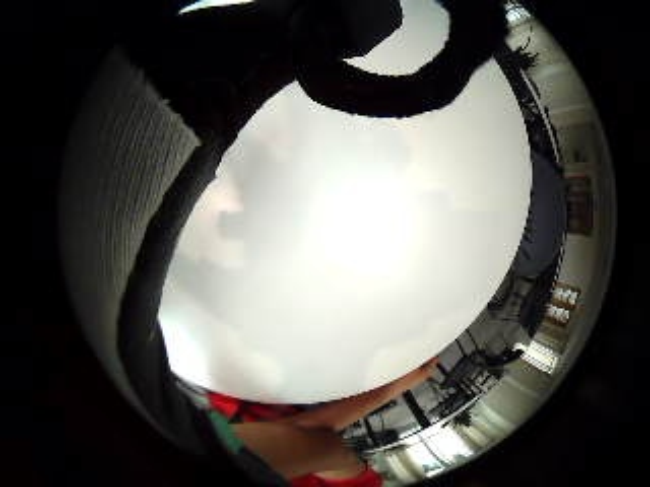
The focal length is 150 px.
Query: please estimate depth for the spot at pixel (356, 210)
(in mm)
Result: 70 mm
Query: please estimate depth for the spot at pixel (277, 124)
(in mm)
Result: 64 mm
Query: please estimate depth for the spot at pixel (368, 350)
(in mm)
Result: 82 mm
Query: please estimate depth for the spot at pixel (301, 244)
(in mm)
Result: 70 mm
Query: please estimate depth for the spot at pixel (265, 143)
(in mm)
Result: 64 mm
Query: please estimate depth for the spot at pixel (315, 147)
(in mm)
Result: 66 mm
